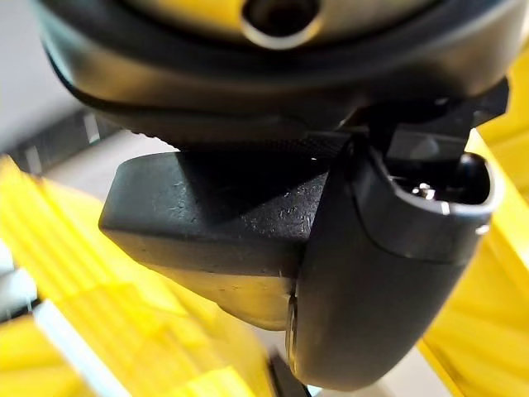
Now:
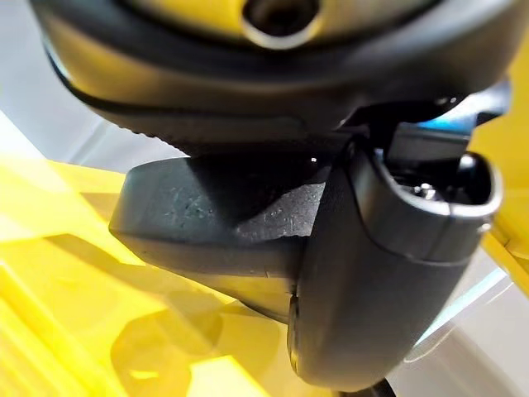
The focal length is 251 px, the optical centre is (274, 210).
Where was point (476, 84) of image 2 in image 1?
on the gripper
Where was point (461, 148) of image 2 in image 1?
on the gripper
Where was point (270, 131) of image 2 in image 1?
on the gripper
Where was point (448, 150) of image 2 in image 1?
on the gripper
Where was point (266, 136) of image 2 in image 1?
on the gripper
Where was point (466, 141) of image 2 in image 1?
on the gripper
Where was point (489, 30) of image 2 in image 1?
on the gripper
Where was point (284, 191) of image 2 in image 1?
moved
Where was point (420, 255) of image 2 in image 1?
on the gripper
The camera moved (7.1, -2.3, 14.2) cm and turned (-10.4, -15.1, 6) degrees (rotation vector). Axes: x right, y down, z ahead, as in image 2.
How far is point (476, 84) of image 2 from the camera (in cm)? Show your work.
Match in image 1: it moves with the camera, so can't triangulate
Depth: about 5.1 cm
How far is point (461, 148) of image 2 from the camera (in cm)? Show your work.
Match in image 1: it moves with the camera, so can't triangulate
Depth: about 6.0 cm
